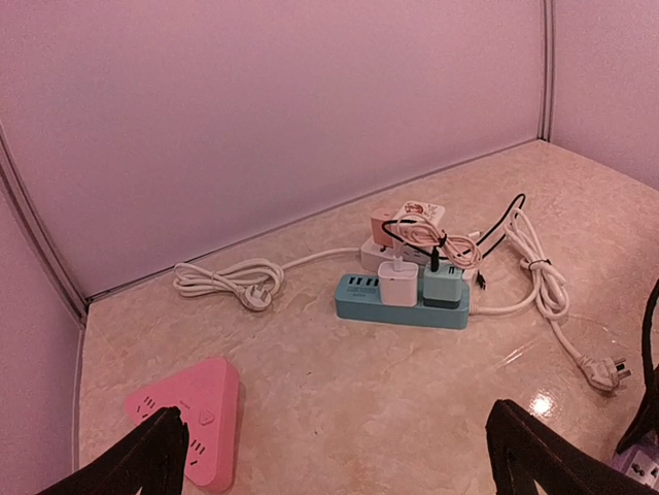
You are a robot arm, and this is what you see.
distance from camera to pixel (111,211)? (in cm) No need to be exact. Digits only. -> 52
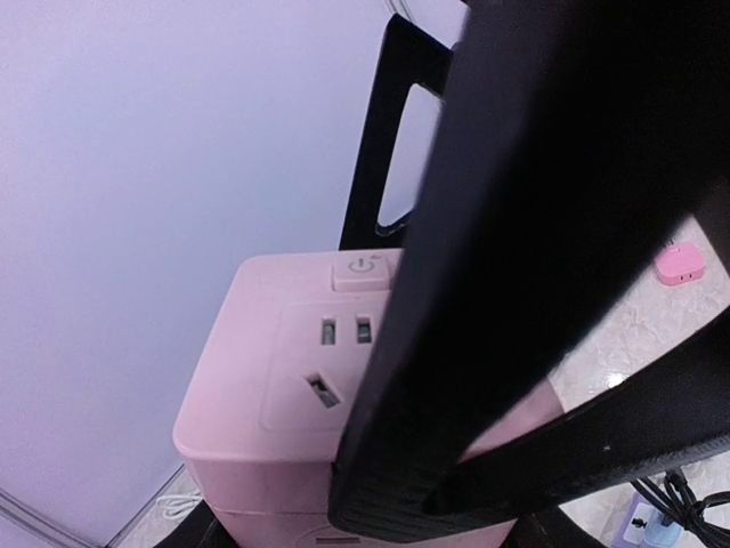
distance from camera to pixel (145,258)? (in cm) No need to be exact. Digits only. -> 53
